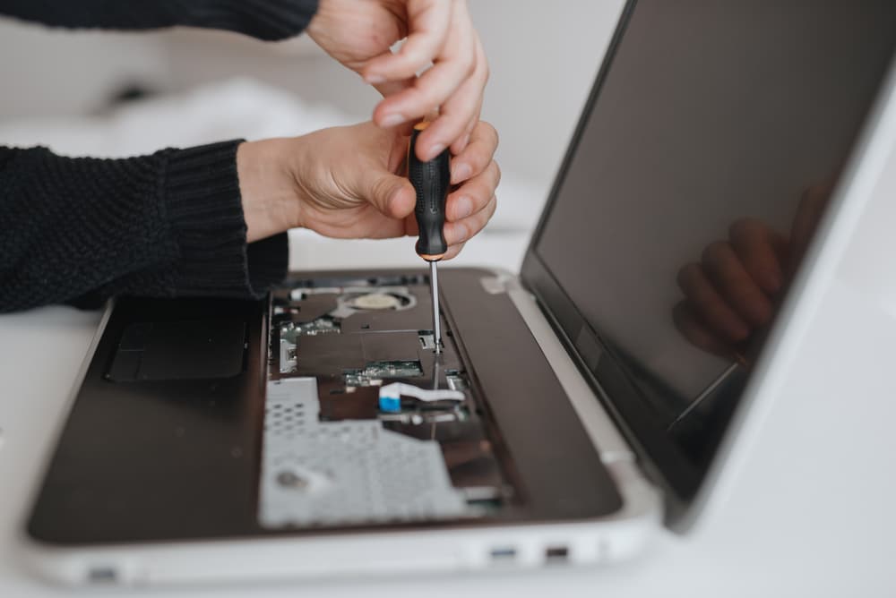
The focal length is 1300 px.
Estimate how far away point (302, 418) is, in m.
0.654
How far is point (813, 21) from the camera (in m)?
0.622
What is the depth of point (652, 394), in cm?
66.4
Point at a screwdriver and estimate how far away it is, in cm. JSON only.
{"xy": [431, 216], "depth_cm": 75.2}
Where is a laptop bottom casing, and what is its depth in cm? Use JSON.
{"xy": [209, 451], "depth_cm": 62.0}
